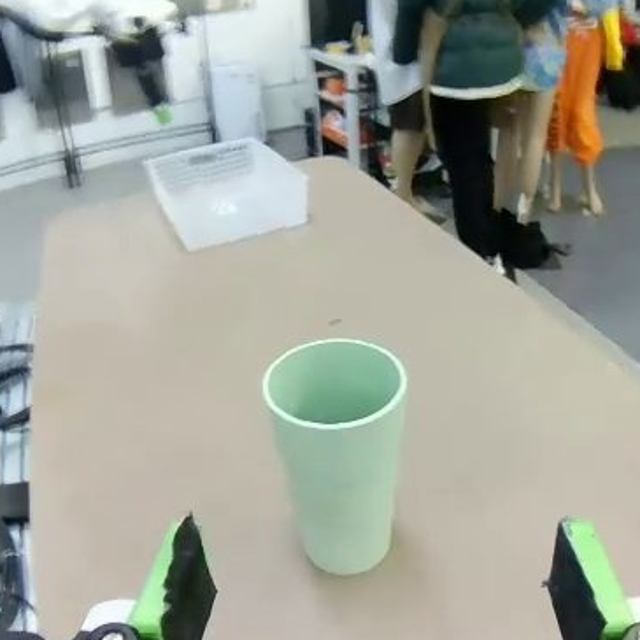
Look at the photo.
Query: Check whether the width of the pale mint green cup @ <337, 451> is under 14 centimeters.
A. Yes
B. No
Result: A
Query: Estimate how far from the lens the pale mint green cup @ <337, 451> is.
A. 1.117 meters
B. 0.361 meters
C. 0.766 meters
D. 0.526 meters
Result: B
